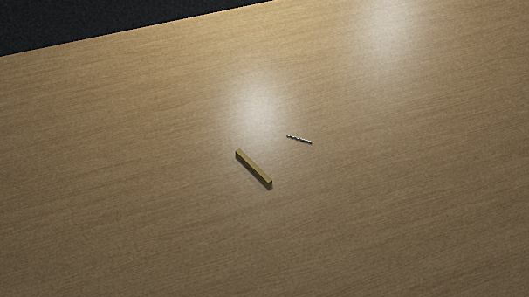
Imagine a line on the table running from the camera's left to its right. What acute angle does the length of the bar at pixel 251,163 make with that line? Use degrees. 51
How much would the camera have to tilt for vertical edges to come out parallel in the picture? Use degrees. 50
